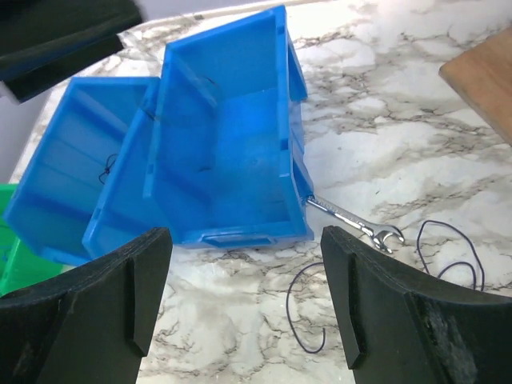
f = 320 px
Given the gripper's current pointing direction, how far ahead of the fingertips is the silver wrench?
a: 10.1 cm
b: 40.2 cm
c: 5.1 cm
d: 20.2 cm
a: 10.1 cm
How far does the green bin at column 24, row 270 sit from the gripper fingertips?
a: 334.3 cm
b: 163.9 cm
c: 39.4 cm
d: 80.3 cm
c: 39.4 cm
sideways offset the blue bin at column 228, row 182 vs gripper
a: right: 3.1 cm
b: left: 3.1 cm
b: left: 3.1 cm
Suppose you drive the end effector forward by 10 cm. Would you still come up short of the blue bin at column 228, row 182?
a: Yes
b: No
a: Yes
